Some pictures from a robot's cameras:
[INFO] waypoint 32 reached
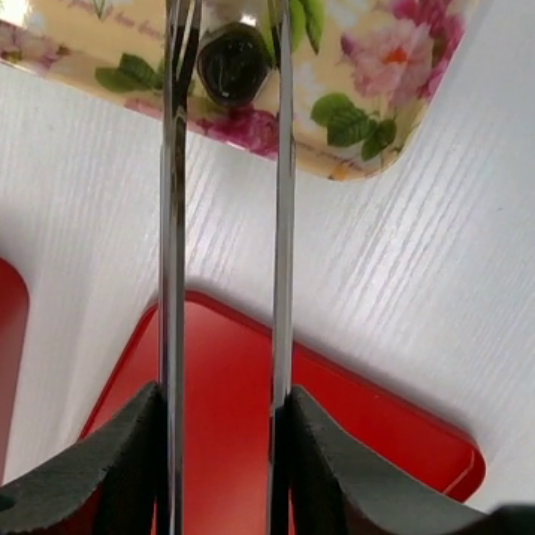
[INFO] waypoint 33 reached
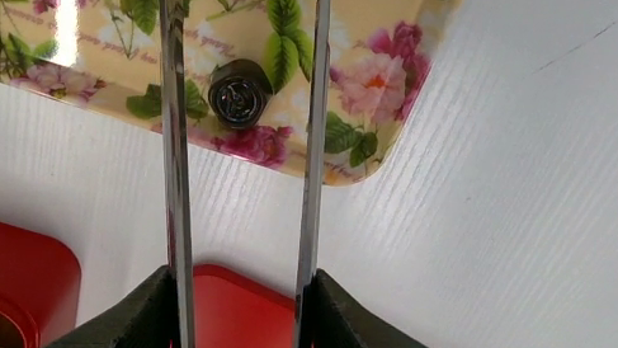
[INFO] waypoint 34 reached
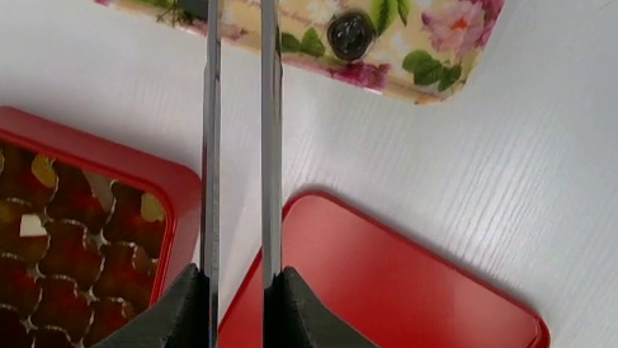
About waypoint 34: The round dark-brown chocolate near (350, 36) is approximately 2.4 centimeters in width.
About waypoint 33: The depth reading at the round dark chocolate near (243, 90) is 20.8 centimeters.
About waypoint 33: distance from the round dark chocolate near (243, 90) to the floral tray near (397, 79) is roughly 6.5 centimeters
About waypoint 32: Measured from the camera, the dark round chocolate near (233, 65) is 20.5 centimeters away.
